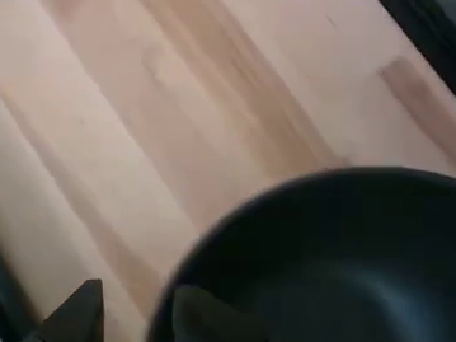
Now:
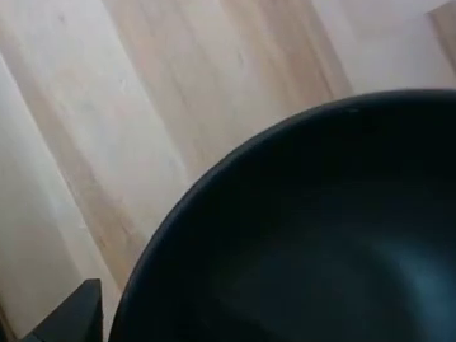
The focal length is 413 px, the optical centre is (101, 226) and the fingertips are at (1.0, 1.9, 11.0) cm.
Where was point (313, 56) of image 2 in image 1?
[287, 121]
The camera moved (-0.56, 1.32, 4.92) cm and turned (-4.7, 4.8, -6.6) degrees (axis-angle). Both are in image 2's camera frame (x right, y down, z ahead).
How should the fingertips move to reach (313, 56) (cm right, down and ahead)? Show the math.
In image 1: (287, 121)
Lens distortion: small
Corrected for the turn = (287, 121) rotated by (4.7, -4.8, 6.6) degrees = (263, 109)
Disparity in y = 109 − 56 = 53 px
Pixels from centre = 109 − 226 = -117 px
Depth = (focal length × move down − pixels from centre × move ahead) ÷ disparity = (413 × 1.32 − (-117) × 4.92) ÷ 53 = (545.16 − (-575.64)) ÷ 53 = 1120.8 ÷ 53 = 21.1 cm
Right of the camera = (x − centre x) × depth ÷ focal length = (313 − 101) × 21.1 ÷ 413 = 10.8 cm
Down from the camera = (y − centre y) × depth ÷ focal length = (56 − 226) × 21.1 ÷ 413 = -8.7 cm
From the fingertips = (right, down, depth) − fingertips = (10.8, -8.7, 21.1) − (1.0, 1.9, 11.0) = (9.8, -10.6, 10.1) cm
Is that point where the fingertips would close? no
